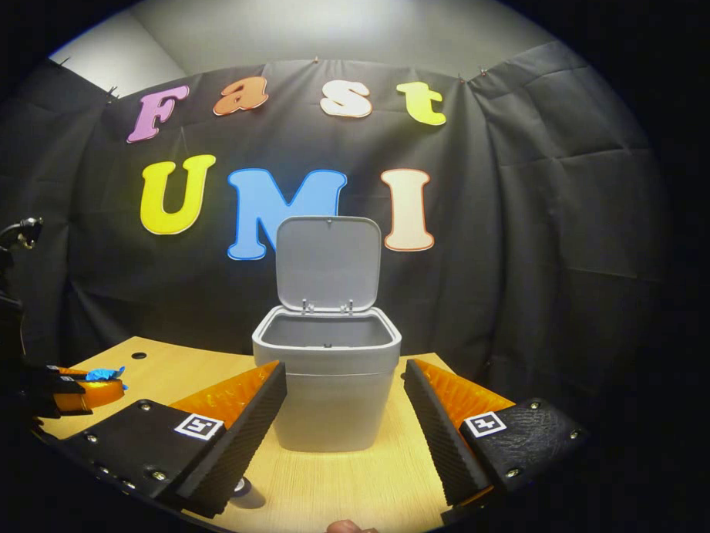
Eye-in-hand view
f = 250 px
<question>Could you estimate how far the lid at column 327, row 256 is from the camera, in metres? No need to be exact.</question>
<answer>0.46 m.</answer>
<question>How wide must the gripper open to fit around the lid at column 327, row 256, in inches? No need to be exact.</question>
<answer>That'd be about 8 in.</answer>
